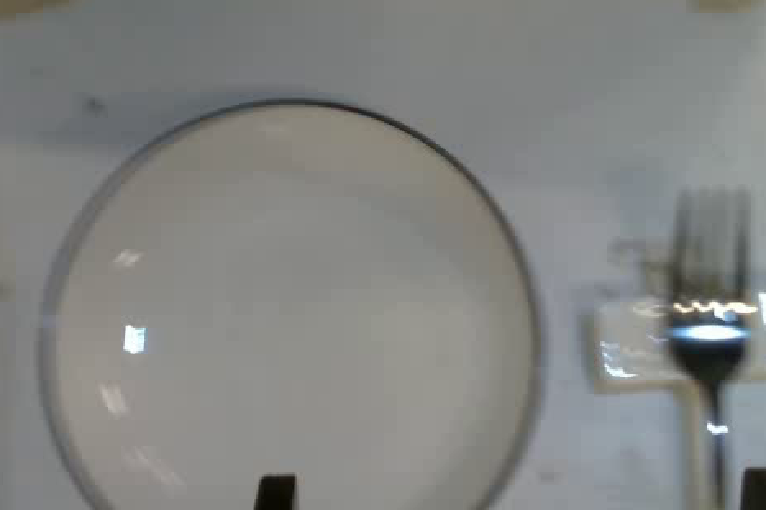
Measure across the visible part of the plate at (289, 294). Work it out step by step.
Actual span ~ 18.8 cm
Edge pixels: (46, 298), (535, 388)
Span in pixels = sqrt((535 - 46)**2 + (388 - 298)**2) = 497 px
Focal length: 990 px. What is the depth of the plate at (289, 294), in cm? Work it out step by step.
Depth = focal length * actual span / span in pixels = 990 * 18.8 / 497 = 37.4 cm
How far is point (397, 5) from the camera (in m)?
0.41
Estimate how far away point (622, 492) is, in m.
0.36
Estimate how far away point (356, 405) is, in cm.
37.9
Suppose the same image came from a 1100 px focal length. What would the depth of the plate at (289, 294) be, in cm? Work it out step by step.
Depth = focal length * actual span / span in pixels = 1100 * 18.8 / 497 = 41.6 cm
